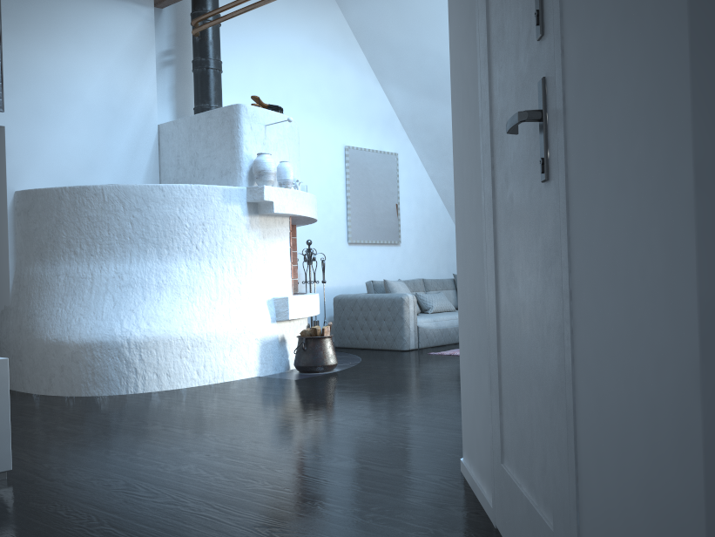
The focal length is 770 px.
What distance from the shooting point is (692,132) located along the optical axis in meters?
0.92

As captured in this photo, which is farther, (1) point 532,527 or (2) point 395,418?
(2) point 395,418

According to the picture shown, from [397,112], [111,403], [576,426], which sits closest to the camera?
[576,426]

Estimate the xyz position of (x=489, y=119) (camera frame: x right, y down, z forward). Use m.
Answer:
(0.39, -0.44, 2.27)

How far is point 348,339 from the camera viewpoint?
874cm

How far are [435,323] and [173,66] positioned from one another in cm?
386

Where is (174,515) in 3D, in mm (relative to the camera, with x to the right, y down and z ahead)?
(-628, 849, 2672)

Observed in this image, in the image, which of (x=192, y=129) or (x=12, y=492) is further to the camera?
(x=192, y=129)

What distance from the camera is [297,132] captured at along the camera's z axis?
7435 mm

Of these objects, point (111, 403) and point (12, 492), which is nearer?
point (12, 492)

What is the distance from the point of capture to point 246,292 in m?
6.49

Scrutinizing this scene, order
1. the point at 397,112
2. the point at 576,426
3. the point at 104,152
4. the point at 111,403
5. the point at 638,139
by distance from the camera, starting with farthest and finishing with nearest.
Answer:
the point at 397,112 > the point at 104,152 > the point at 111,403 > the point at 576,426 > the point at 638,139

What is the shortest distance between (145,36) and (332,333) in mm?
3883

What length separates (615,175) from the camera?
47.1 inches

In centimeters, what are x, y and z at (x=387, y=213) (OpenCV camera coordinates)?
(38, -71, 994)

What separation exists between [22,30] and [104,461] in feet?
14.4

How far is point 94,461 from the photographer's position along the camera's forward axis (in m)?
3.55

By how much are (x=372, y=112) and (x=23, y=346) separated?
212 inches

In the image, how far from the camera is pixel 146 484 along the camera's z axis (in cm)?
311

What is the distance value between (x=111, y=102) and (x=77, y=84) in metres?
0.33

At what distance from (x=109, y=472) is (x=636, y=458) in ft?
8.91

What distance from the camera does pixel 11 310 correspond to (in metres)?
6.30

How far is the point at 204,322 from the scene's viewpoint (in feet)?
20.0
